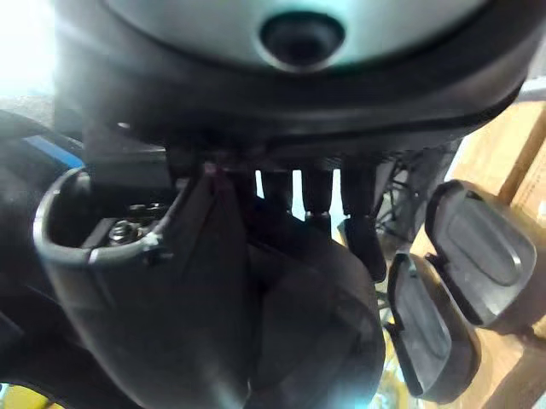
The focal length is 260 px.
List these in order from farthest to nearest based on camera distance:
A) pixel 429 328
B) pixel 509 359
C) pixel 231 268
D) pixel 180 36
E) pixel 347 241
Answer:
pixel 429 328, pixel 509 359, pixel 347 241, pixel 231 268, pixel 180 36

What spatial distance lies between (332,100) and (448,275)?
1.449 ft

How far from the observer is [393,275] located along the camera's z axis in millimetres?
518

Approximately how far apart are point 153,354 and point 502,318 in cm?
38.7

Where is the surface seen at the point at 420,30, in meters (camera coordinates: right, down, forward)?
(0.025, -0.031, 0.044)

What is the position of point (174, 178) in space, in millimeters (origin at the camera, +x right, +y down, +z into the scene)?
(-23, -7, 57)

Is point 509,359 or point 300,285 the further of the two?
point 509,359

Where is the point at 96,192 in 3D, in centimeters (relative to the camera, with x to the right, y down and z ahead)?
(-4.1, -0.4, 5.8)

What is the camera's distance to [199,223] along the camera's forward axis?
55 mm

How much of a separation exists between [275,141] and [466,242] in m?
0.403

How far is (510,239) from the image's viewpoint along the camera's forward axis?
0.294 meters

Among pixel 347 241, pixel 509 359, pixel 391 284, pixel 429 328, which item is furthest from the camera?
pixel 391 284

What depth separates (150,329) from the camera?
53 millimetres

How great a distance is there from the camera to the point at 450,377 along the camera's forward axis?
34.6 cm

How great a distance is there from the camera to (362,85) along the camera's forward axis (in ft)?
0.169

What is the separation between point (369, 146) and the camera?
62mm

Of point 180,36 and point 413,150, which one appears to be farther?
point 413,150

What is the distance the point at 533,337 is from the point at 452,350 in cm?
9.2

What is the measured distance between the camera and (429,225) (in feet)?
1.500

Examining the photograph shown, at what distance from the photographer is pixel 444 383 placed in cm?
35.3

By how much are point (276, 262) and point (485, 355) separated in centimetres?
38.4

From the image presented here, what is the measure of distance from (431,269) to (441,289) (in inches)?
1.69

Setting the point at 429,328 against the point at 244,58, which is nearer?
the point at 244,58
